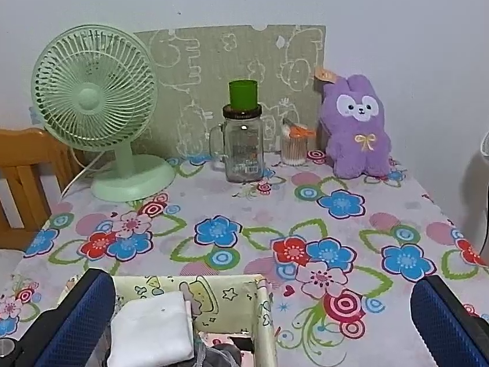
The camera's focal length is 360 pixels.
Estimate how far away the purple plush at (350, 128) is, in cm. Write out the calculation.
Real size ≈ 12.0 cm
Opposite edges: (327, 132), (384, 123)
Apparent size = √((384 − 327)² + (132 − 123)²) = 58 px
Distance from the camera = focal length × real size ÷ apparent size = 360 × 12.0 ÷ 58 = 74.5 cm
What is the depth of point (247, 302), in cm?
33.0
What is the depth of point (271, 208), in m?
0.606
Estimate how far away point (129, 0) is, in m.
0.644
